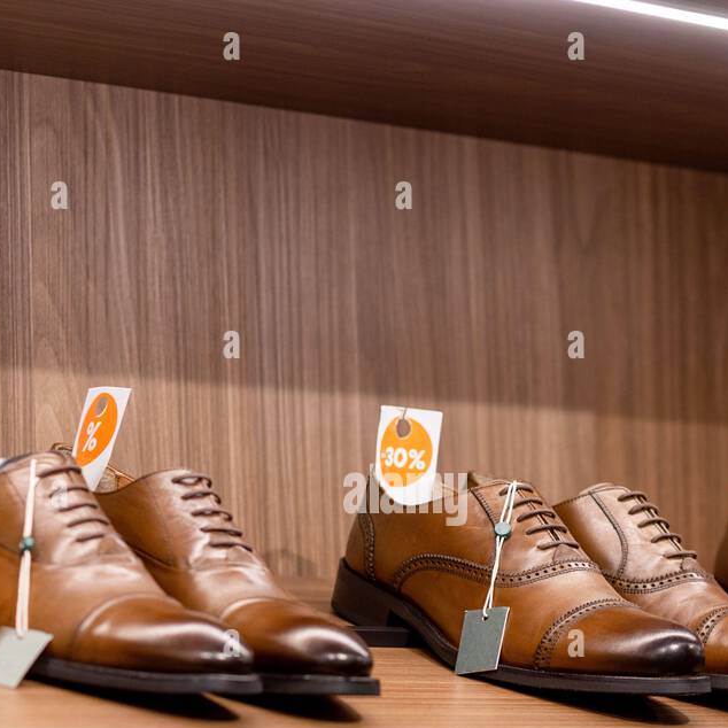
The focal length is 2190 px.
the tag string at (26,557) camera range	1.26 metres
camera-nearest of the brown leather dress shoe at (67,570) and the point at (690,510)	The brown leather dress shoe at (67,570)
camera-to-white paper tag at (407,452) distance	1.50 metres
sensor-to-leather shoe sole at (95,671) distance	1.21 metres
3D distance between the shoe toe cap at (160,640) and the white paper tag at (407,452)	0.35 metres
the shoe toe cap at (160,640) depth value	1.20 metres
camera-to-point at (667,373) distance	1.88 metres
